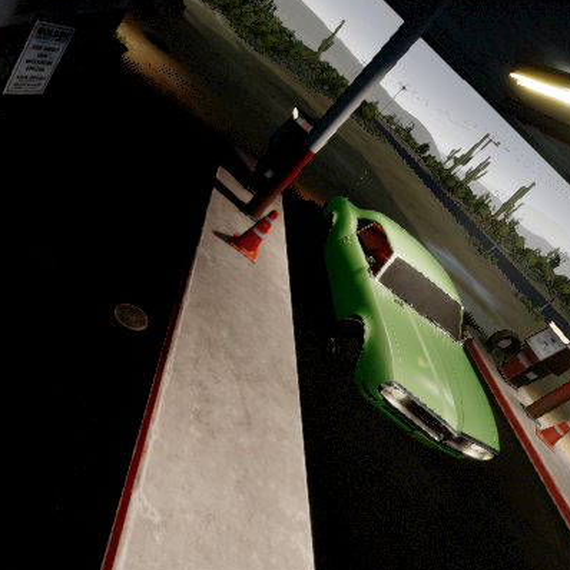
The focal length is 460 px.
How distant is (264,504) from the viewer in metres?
3.48

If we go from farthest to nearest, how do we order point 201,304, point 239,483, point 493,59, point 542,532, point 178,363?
point 493,59, point 542,532, point 201,304, point 178,363, point 239,483

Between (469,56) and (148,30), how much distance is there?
8.26 meters

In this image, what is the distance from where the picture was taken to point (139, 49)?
9.99 metres

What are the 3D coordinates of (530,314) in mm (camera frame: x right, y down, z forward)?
(11101, 1251, 22632)

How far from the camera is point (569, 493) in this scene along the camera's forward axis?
27.7 ft

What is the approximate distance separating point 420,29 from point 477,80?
4.81 metres

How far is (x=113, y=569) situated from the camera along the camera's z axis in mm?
2455

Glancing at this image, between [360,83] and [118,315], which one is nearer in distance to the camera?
[118,315]

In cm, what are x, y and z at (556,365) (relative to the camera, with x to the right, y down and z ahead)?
(549, 162, 1026)

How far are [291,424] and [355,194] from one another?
481 inches

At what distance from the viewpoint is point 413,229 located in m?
18.4

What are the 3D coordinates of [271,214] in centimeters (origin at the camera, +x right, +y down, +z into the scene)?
(-21, -93, 591)

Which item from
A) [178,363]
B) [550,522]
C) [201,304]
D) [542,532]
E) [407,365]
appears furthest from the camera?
[550,522]

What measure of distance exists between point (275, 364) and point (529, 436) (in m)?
6.57

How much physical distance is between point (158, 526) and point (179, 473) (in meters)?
0.40

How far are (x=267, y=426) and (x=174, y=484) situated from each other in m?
1.20

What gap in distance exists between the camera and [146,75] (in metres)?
9.15

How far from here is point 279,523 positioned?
3.47 m

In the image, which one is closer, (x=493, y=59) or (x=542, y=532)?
(x=542, y=532)

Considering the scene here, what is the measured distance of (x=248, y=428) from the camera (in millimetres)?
3891

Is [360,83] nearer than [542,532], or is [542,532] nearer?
[360,83]

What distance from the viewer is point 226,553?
2.99 metres
